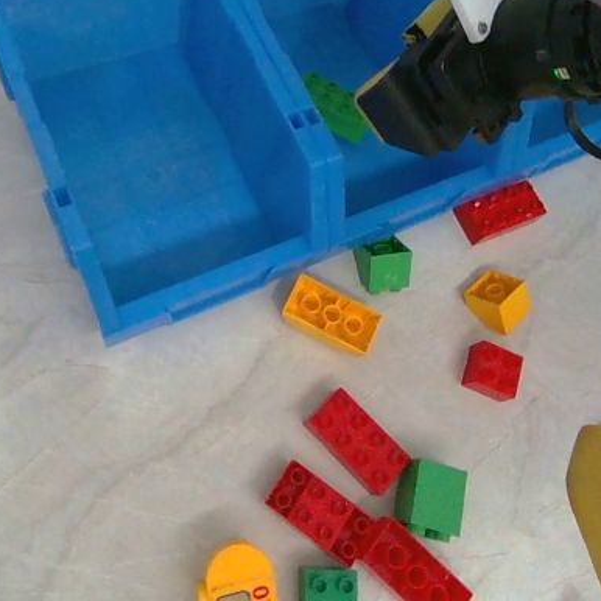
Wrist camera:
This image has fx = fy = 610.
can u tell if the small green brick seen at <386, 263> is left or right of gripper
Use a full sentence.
For alignment with the small green brick seen at <386, 263>, the direction of travel is right.

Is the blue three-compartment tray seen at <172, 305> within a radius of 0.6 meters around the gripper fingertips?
yes

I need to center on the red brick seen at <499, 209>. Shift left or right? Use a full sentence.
Relative to the gripper, the red brick seen at <499, 209> is on the right.

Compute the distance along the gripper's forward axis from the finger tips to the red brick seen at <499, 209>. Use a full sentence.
The fingertips would draw level with the red brick seen at <499, 209> after a forward move of 0.366 meters.

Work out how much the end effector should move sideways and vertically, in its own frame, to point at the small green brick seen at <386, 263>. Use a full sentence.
In the gripper's frame, pointing the fingers straight at the small green brick seen at <386, 263> calls for a shift of 0.092 meters to the right and 0.139 meters down.

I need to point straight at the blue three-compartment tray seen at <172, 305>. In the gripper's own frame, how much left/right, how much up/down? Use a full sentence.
The sideways and vertical offset from the gripper's axis to the blue three-compartment tray seen at <172, 305> is 0.051 meters to the left and 0.131 meters down.

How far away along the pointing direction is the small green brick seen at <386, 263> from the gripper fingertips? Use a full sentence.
The along-axis distance from the fingertips to the small green brick seen at <386, 263> works out to 0.310 meters.

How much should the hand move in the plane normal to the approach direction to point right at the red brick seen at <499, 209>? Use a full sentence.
To center the red brick seen at <499, 209> on the tool axis, the gripper moves 0.189 meters to the right and 0.122 meters down.

